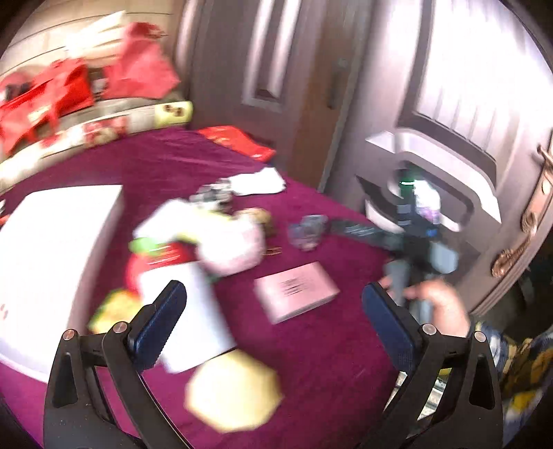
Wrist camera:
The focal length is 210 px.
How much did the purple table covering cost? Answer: Can't tell from the photo
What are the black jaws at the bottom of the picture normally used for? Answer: Gripping and picking up objects
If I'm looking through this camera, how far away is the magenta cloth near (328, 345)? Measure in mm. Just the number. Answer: 195
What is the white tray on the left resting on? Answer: The purple-covered table
